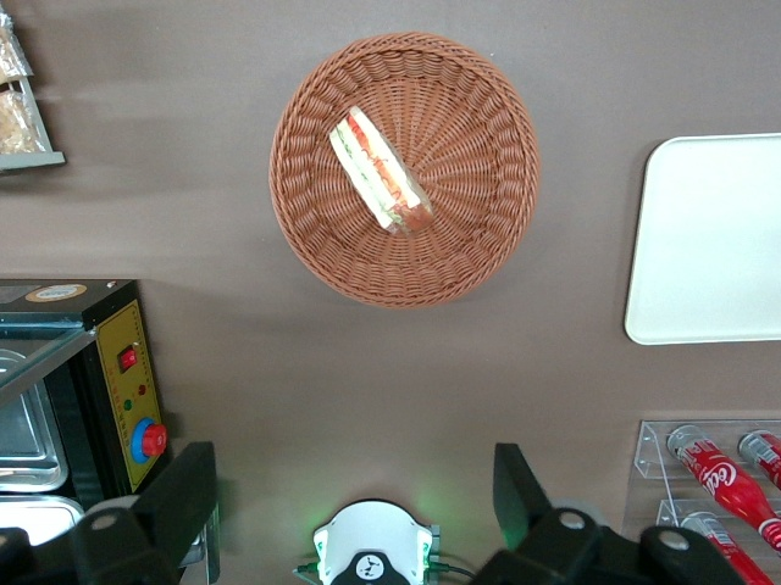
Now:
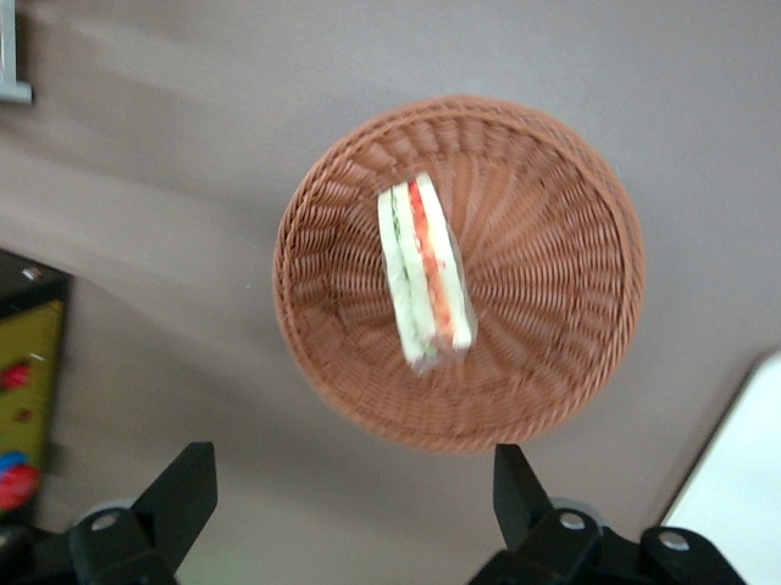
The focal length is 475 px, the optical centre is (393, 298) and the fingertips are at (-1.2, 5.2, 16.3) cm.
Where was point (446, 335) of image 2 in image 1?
[403, 202]
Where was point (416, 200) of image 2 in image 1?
[354, 126]
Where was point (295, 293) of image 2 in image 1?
[297, 225]
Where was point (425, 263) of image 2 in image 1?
[374, 165]
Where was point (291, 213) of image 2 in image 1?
[273, 169]
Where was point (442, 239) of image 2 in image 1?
[380, 144]
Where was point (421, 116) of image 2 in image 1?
[335, 65]
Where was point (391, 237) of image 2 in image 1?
[346, 157]
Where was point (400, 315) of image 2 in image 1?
[370, 202]
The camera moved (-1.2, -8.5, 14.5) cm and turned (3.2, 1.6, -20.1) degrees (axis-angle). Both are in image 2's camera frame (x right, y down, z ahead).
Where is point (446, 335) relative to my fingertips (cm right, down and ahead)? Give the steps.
Match in image 1: (403, 202)
Lens distortion: small
Corrected for the turn = (403, 202) rotated by (-3.2, -1.6, 20.1) degrees = (417, 236)
Disparity in y = 236 − 335 = -99 px
Pixels from centre = 236 − 298 = -62 px
Depth = (focal length × move down − pixels from centre × move ahead) ÷ disparity = (475 × (-8.5) − (-62) × 14.5) ÷ (-99) = (-4037.5 − (-899)) ÷ (-99) = -3138.5 ÷ (-99) = 31.7 cm
Right of the camera = (x − centre x) × depth ÷ focal length = (446 − 393) × 31.7 ÷ 475 = 3.5 cm
Down from the camera = (y − centre y) × depth ÷ focal length = (335 − 298) × 31.7 ÷ 475 = 2.5 cm
From the fingertips = (right, down, depth) − fingertips = (3.5, 2.5, 31.7) − (-1.2, 5.2, 16.3) = (4.7, -2.7, 15.4) cm
Between the fingers? no
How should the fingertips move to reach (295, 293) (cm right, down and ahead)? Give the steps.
Match in image 1: (297, 225)
Lens distortion: small
Corrected for the turn = (297, 225) rotated by (-3.2, -1.6, 20.1) degrees = (311, 220)
Disparity in y = 220 − 293 = -73 px
Pixels from centre = 220 − 298 = -78 px
Depth = (focal length × move down − pixels from centre × move ahead) ÷ disparity = (475 × (-8.5) − (-78) × 14.5) ÷ (-73) = (-4037.5 − (-1131)) ÷ (-73) = -2906.5 ÷ (-73) = 39.8 cm
Right of the camera = (x − centre x) × depth ÷ focal length = (295 − 393) × 39.8 ÷ 475 = -8.2 cm
Down from the camera = (y − centre y) × depth ÷ focal length = (293 − 298) × 39.8 ÷ 475 = -0.4 cm
From the fingertips = (right, down, depth) − fingertips = (-8.2, -0.4, 39.8) − (-1.2, 5.2, 16.3) = (-7.0, -5.6, 23.5) cm
Between the fingers? no
